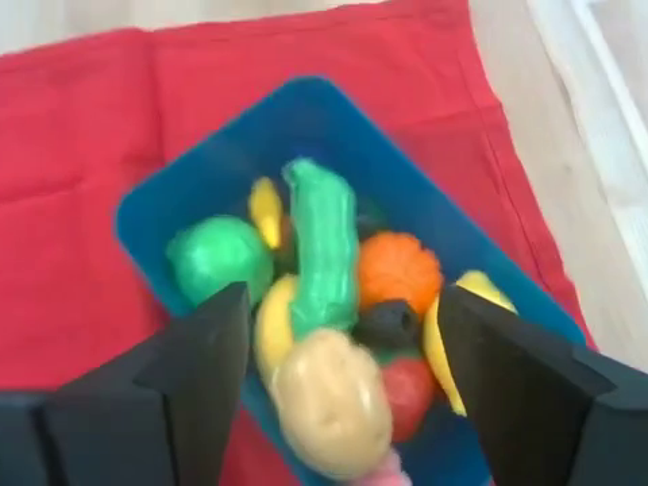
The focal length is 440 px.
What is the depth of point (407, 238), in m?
0.222
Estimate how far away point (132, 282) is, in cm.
24.1
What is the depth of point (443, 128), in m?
0.280
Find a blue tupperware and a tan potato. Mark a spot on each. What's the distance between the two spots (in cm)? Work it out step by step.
Blue tupperware: at (307, 122), depth: about 23.1 cm
Tan potato: at (327, 392), depth: about 16.5 cm
Offset across the image: about 12.0 cm
Depth offset = 23.1 - 16.5 = 6.6 cm
Total distance = sqrt(offset across the image^2 + depth offset^2) = sqrt(12.0^2 + 6.6^2) = 13.7 cm
